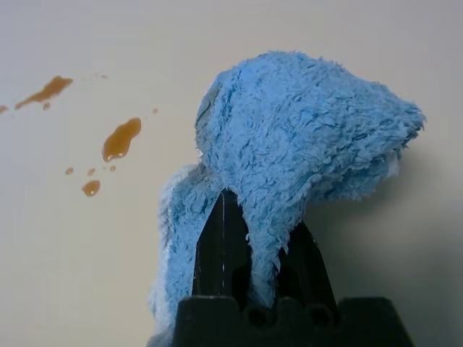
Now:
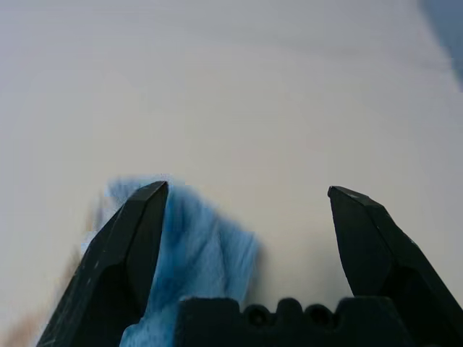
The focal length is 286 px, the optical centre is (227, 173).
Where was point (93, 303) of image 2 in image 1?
on the gripper
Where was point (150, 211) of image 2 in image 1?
on the gripper
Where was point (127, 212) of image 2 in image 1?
on the gripper
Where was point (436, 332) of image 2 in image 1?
on the gripper
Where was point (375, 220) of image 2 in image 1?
on the gripper
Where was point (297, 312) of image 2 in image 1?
on the gripper
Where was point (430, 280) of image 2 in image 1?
on the gripper
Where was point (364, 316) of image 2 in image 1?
on the gripper
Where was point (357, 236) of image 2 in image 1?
on the gripper
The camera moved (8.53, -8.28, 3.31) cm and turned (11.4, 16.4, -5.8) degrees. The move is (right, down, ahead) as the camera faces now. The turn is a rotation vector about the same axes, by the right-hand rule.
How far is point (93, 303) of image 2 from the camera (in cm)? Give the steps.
Match in image 1: it moves with the camera, so can't triangulate
Depth by eye ≈ 6.6 cm
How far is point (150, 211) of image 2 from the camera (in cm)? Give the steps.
Match in image 1: it moves with the camera, so can't triangulate
Depth by eye ≈ 10.1 cm
